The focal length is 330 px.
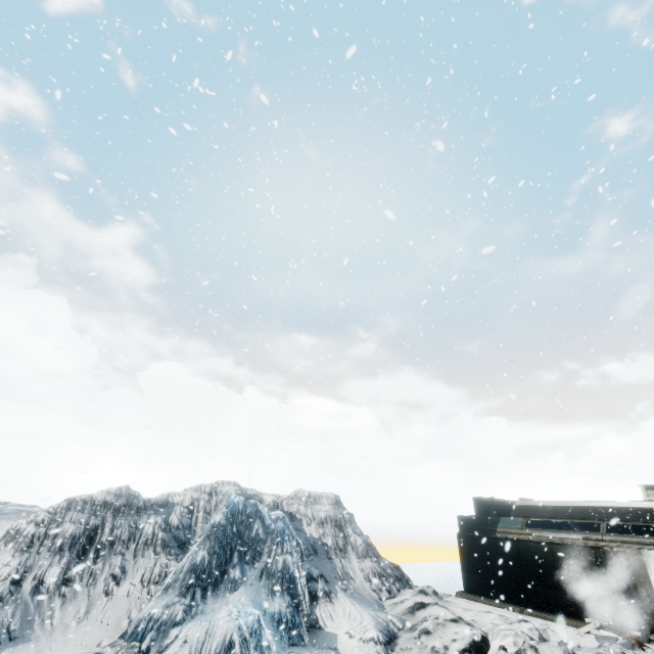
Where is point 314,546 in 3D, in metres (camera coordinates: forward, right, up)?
(18.34, -0.72, -12.30)

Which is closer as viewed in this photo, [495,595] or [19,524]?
[19,524]

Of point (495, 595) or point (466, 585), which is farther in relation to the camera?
point (466, 585)

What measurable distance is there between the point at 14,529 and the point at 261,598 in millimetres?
11302

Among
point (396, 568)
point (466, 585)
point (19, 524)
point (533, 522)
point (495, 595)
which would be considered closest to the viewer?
point (19, 524)

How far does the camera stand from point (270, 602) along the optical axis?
1349 cm

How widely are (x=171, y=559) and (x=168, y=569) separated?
1.72 feet

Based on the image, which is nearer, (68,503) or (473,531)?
(68,503)

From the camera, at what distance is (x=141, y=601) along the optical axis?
1380cm

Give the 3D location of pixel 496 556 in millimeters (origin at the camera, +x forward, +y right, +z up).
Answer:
(17125, 8857, -12014)

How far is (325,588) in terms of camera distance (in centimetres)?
1523

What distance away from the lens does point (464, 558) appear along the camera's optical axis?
18.4m

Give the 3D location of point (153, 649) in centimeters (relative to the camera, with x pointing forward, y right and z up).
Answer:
(1091, -578, -1076)

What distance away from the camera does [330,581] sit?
16.2 m

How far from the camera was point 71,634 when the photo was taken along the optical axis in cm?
1189

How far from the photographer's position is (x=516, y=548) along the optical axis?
16.5 m

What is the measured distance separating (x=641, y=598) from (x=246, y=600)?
15170 millimetres

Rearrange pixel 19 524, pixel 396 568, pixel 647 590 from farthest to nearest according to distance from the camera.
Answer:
pixel 396 568
pixel 19 524
pixel 647 590

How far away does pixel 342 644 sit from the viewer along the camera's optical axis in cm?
1248

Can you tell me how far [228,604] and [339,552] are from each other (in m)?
7.37

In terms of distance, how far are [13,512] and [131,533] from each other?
171ft

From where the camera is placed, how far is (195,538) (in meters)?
17.9

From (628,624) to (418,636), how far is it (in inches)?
323
